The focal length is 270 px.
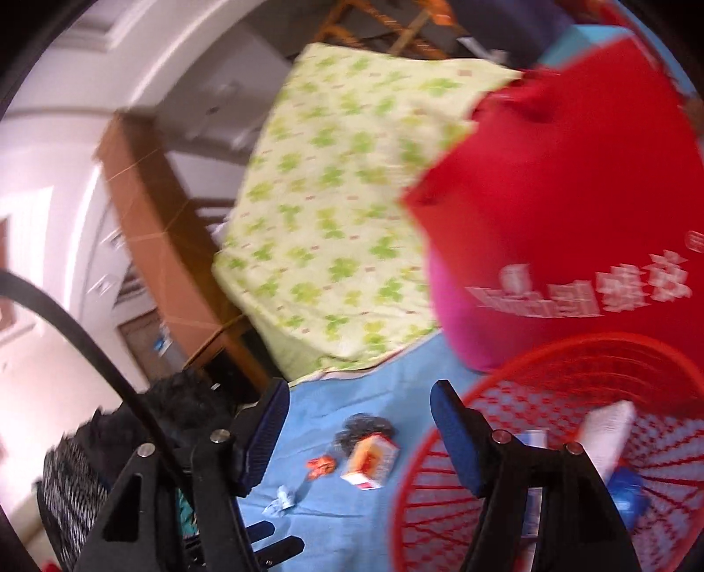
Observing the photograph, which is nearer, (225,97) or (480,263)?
(480,263)

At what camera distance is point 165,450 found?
6.0cm

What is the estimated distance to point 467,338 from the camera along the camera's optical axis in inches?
17.45

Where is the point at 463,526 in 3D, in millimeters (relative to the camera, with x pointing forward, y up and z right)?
(159, -180, 89)

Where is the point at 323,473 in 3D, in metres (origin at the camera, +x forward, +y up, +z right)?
(0.464, -0.323, -0.065)

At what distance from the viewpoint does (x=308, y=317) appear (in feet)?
3.644

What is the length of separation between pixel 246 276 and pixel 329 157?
67.7 cm

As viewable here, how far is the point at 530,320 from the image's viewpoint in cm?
23.4

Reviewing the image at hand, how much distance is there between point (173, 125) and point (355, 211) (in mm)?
2448

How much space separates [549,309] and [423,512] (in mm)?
203

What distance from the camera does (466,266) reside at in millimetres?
285

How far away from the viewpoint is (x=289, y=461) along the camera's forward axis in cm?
61.2

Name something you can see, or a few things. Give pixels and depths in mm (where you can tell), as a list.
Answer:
- red mesh basket (440, 519)
- orange wrapper (321, 467): 477 mm

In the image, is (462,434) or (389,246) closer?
(462,434)

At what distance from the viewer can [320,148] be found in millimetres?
1005

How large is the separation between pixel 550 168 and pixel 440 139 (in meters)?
0.505

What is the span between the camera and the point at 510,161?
0.142m

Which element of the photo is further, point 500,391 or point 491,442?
point 500,391
